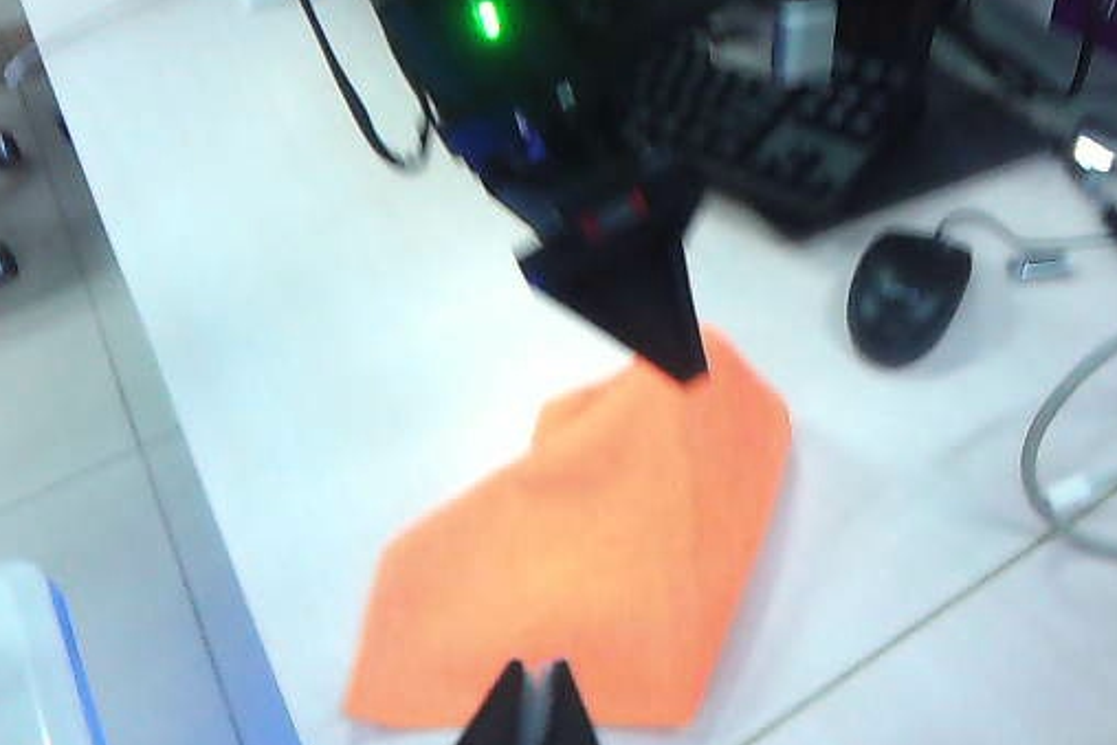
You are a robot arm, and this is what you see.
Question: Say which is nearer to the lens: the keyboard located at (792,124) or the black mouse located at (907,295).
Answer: the black mouse

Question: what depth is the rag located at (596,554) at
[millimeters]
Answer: 491 mm

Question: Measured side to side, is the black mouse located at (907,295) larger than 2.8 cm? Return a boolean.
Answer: true

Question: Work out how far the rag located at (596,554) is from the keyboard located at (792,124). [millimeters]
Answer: 316 mm

